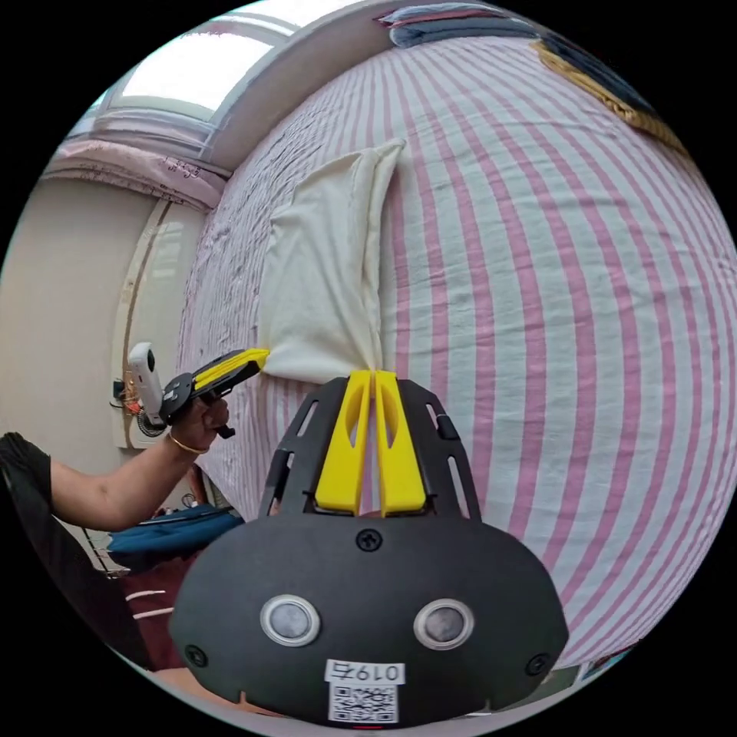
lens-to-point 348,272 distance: 19 cm
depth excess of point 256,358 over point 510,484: 14 cm
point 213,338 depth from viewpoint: 62 cm
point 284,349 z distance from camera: 26 cm
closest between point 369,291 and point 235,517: point 369,291
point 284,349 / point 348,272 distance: 13 cm
